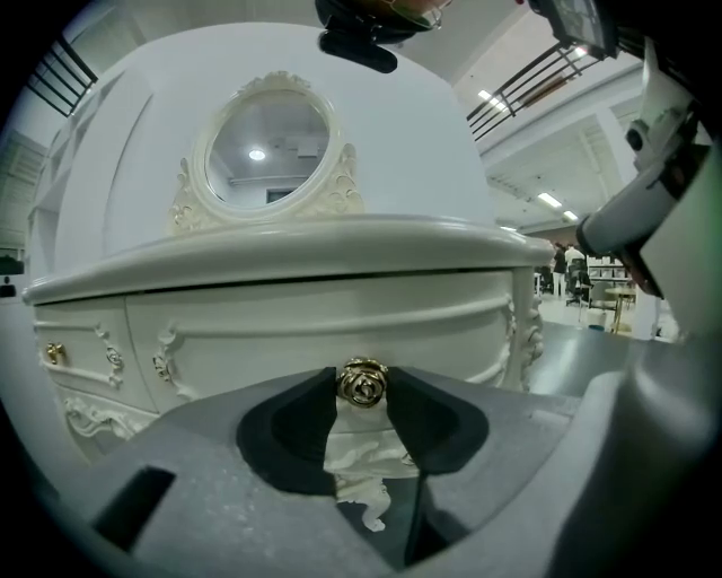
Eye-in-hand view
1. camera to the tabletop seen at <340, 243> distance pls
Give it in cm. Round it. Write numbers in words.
Nine centimetres.
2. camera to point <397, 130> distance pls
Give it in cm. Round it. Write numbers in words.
Fifty-six centimetres.
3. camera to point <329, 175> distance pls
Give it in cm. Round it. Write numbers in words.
Forty-seven centimetres.
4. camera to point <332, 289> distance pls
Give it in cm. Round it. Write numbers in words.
Ten centimetres.
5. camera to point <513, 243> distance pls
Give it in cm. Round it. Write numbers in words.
Eleven centimetres.
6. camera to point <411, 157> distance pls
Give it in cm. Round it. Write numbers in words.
Fifty-eight centimetres.
